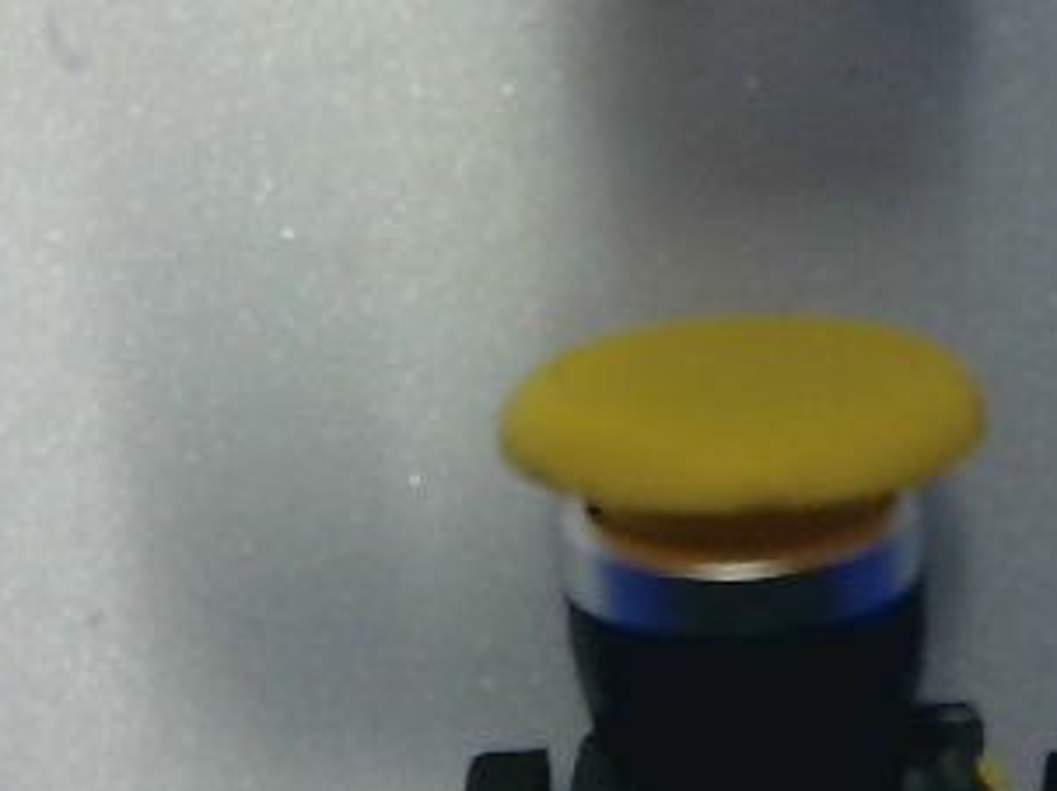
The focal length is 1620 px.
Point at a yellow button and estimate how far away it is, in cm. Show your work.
Pixel: (698, 411)
Opposite edges: (505, 414), (978, 414)
Apparent size = 978 - 505 = 473 px
Physical size ≈ 3.9 cm
Distance from the camera = focal length × physical size / apparent size = 1620 × 3.9 / 473 = 13.4 cm
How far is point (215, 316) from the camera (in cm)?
14.9
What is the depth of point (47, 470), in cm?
15.1
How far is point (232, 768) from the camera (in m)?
0.156
